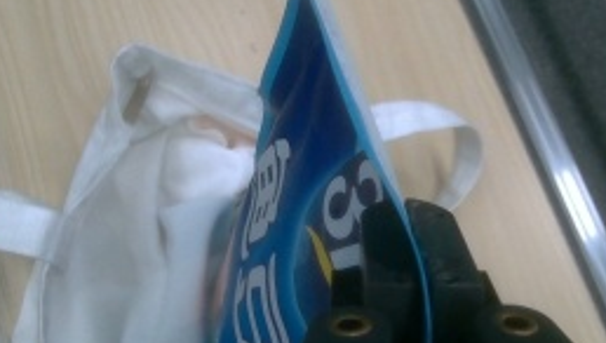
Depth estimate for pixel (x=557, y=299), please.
Maybe 15.3 inches.
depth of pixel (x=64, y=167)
That's 13.8 inches.
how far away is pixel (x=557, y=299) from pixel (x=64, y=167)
Straight line: 14.9 inches.
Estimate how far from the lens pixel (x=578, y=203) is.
About 44.7 inches.
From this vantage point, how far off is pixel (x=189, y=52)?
I'd say 15.7 inches.
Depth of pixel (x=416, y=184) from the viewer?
Somewhere near 15.7 inches.
